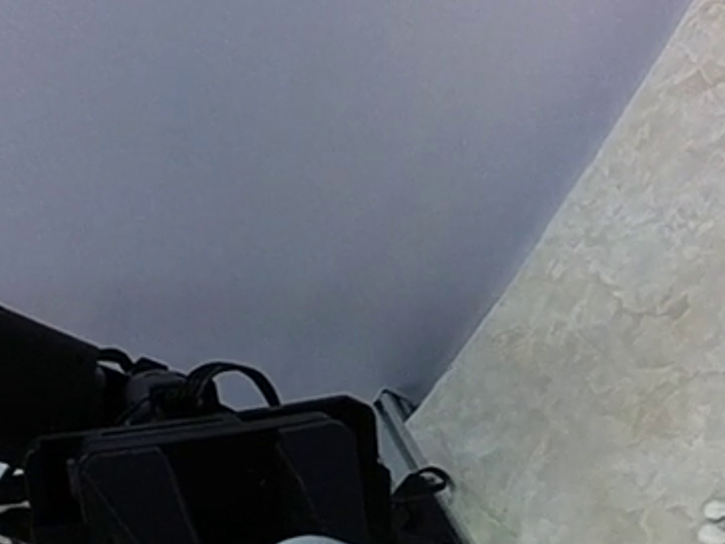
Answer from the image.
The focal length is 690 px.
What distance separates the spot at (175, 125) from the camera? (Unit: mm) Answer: 528 millimetres
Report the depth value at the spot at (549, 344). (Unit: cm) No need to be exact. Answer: 54 centimetres
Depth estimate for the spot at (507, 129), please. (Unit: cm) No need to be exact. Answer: 61 centimetres
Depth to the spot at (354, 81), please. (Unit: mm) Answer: 556 millimetres
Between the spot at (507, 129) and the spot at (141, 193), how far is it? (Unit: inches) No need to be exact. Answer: 13 inches
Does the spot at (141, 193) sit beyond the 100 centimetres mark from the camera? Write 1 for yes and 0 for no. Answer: 0
